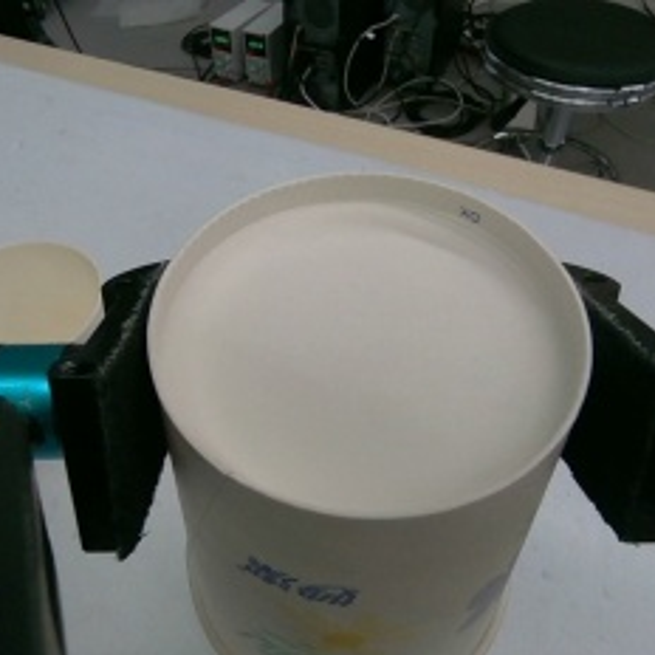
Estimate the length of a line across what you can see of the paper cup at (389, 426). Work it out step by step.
Actual span ≈ 4.9 cm
Opposite edges: (170, 426), (568, 426)
Apparent span = 568 - 170 = 398 px
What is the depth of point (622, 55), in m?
0.973
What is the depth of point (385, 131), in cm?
49.3
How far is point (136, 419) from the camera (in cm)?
8.4
